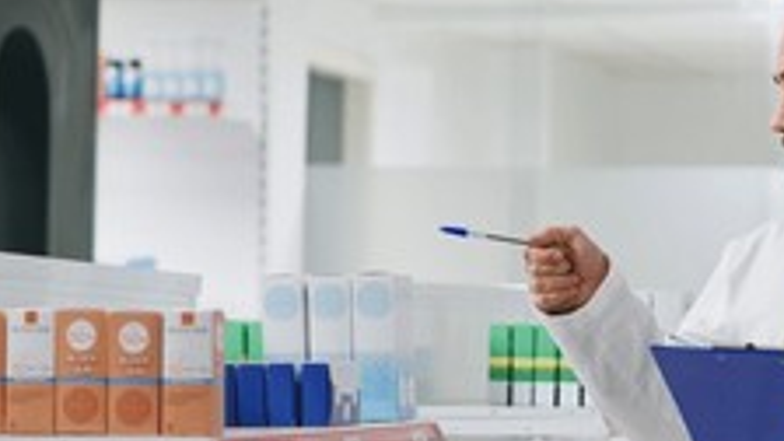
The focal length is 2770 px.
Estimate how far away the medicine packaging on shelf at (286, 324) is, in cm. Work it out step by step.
Opposite edges: (284, 274), (284, 362)
Physical span ≈ 14.1 cm
Span in the image = 362 - 274 = 88 px
Distance = focal length × physical span / span in the image = 2770 × 14.1 / 88 = 443.8 cm
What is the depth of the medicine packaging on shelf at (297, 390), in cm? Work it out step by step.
Opposite edges: (224, 397), (355, 395)
Physical span ≈ 18.0 cm
Span in the image = √((355 - 224)² + (397 - 395)²) = 131 px
Distance = focal length × physical span / span in the image = 2770 × 18.0 / 131 = 380.6 cm
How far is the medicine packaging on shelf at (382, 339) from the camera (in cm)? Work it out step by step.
Opposite edges: (381, 273), (383, 422)
Physical span ≈ 23.8 cm
Span in the image = √((383 - 381)² + (422 - 273)²) = 149 px
Distance = focal length × physical span / span in the image = 2770 × 23.8 / 149 = 442.5 cm
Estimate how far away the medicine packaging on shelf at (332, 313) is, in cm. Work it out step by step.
Opposite edges: (329, 276), (329, 362)
Physical span ≈ 13.8 cm
Span in the image = 362 - 276 = 86 px
Distance = focal length × physical span / span in the image = 2770 × 13.8 / 86 = 444.5 cm
